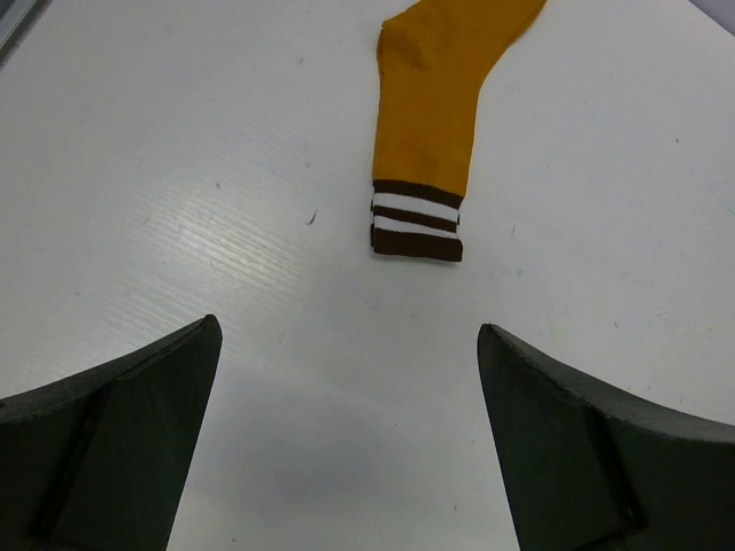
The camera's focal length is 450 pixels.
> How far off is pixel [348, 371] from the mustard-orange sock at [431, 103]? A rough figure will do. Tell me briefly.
roughly 22 cm
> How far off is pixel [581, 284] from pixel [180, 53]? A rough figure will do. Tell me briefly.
roughly 36 cm
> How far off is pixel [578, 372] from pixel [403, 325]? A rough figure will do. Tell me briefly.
roughly 24 cm
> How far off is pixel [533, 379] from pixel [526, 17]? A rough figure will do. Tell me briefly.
roughly 39 cm
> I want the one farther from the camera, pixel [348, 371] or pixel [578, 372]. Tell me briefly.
My answer is pixel [348, 371].
